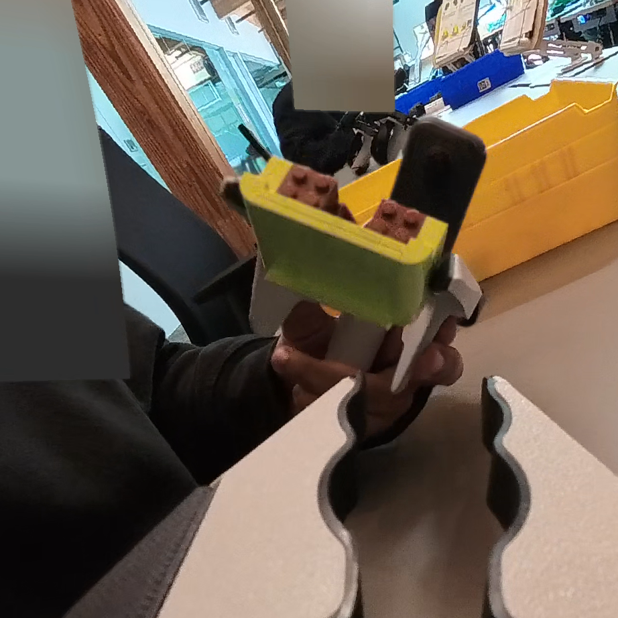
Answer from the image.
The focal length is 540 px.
[request] How much distance separates the camera from the point at [469, 7]? Write numbers in words.
[reply] two hundred twenty-eight centimetres
[request] For this image, determine the depth of the point at [264, 272]. Write numbers in words.
[reply] twenty-two centimetres
[request] I'd like to know how much farther the point at [226, 218] is than the point at [279, 295] from where the camera is. Write numbers in words.
[reply] one hundred seventy-one centimetres
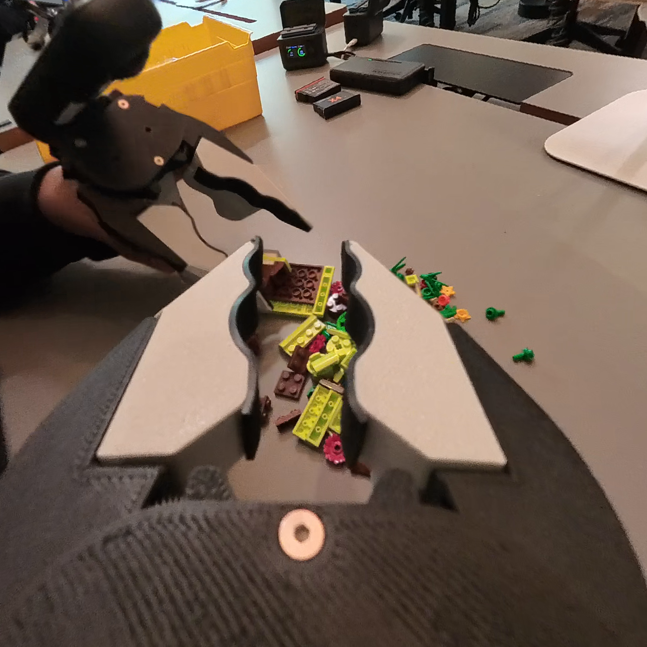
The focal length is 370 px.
[request] How much distance separates the camera from the yellow bin at [205, 72]? Write numbers in words.
[reply] forty-two centimetres
[request] For this image, determine the depth of the charger at [302, 38]. Write numbers in words.
[reply] fifty-five centimetres
[request] I'd like to know how much farther the point at [216, 40] is than the point at [59, 434] from where the camera is. Write numbers in words.
[reply] forty-seven centimetres
